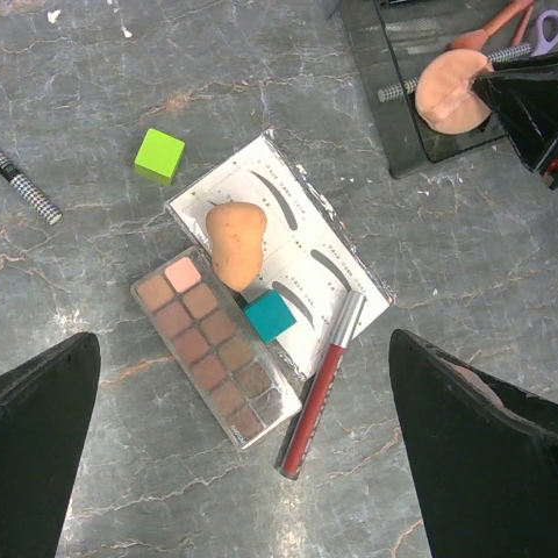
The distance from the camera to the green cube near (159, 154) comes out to 31.2 cm.
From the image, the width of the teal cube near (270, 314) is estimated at 2.4 cm.
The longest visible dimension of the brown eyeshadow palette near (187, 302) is 12.8 cm.
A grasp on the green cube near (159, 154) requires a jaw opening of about 2.5 cm.
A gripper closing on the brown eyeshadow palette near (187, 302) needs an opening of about 5.1 cm.
